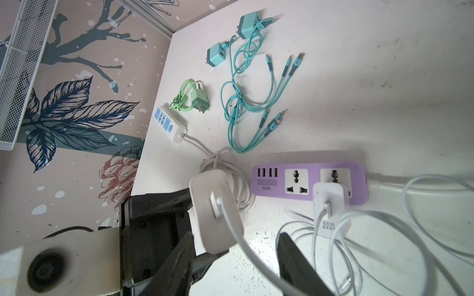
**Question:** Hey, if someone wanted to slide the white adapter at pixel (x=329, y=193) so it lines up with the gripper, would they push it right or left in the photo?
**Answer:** left

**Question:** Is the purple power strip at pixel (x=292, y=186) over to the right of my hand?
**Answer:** Yes.

